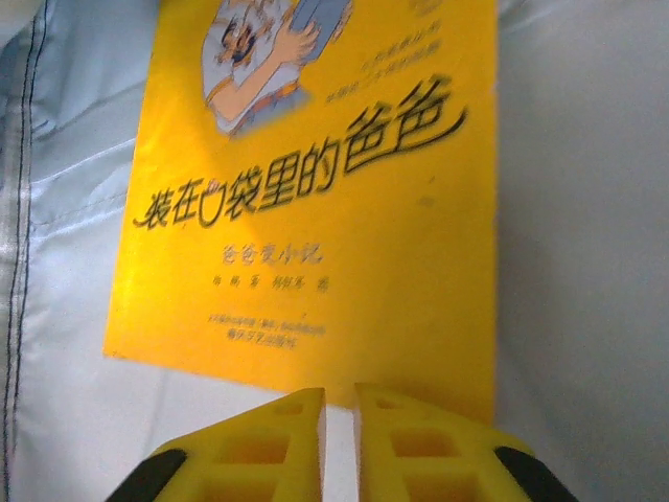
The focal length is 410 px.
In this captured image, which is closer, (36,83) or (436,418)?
(436,418)

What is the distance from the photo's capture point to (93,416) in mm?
194

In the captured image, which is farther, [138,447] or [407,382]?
[138,447]

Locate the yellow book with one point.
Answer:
[314, 209]

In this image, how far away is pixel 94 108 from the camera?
23.1 centimetres

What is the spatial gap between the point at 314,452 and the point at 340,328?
48 mm

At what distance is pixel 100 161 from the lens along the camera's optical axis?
0.220 m

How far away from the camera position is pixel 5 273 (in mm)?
245

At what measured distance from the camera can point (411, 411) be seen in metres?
0.077

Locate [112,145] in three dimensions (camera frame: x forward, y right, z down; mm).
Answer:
(217, -120, -57)

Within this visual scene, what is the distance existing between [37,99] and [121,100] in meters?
0.095

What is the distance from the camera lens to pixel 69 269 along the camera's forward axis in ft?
0.727

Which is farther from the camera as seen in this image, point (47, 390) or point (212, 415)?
point (47, 390)

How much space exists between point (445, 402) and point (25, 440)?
24.0 cm

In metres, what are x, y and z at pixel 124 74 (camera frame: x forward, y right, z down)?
(0.221, -0.115, -0.096)

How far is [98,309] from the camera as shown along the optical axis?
20.4 cm

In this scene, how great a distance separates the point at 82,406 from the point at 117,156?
12.8 cm

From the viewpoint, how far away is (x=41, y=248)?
0.782 ft
